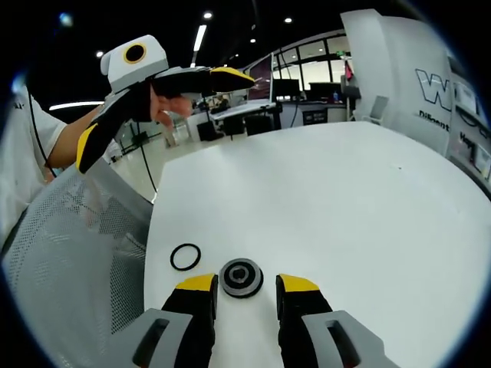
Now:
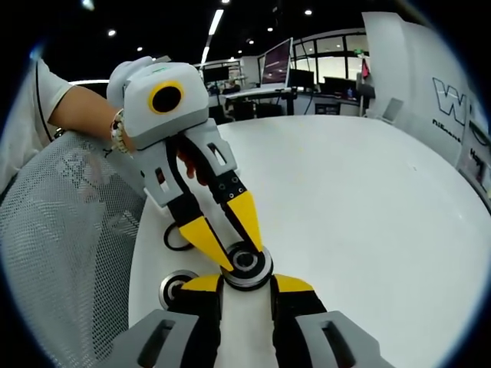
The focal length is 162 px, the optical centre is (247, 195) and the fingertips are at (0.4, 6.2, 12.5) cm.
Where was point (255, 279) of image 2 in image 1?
[249, 288]
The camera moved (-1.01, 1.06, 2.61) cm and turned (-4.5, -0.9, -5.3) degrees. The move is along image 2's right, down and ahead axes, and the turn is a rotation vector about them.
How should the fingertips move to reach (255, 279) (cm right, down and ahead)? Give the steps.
Match in image 1: (249, 288)
Lens distortion: too large to triangulate
Estimated depth ≈ 10.9 cm
Right of the camera ≈ 0.6 cm
Down from the camera ≈ 6.2 cm
From the fingertips = (right, down, depth) - fingertips = (0.6, 6.2, 10.9) - (0.4, 6.2, 12.5) = (0.2, 0.0, -1.6) cm
Is that point where the fingertips would close? yes
